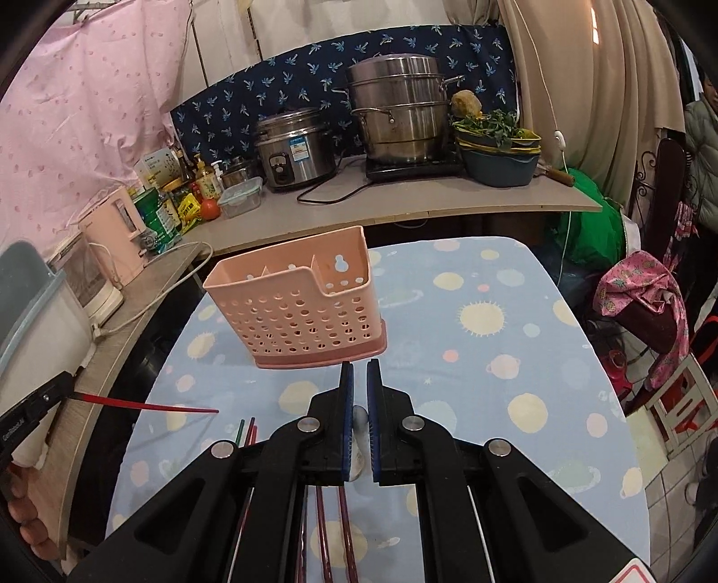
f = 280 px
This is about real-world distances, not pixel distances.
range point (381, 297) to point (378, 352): 0.11 metres.
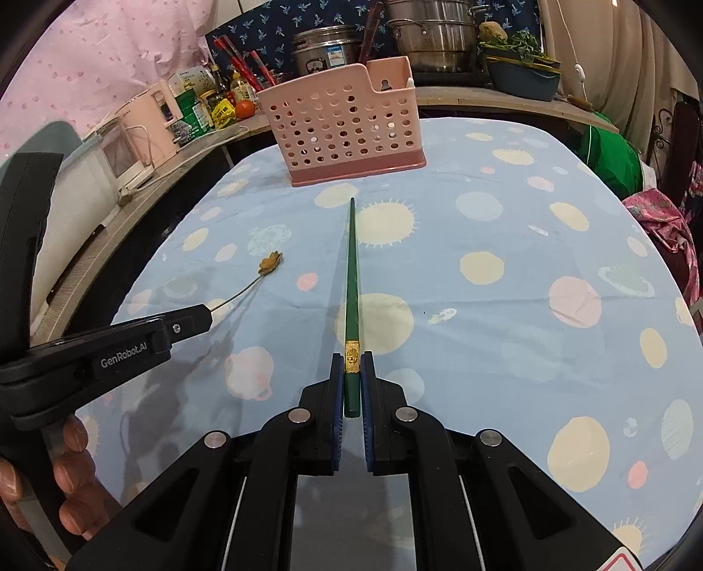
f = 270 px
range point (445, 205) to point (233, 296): 0.22 metres.
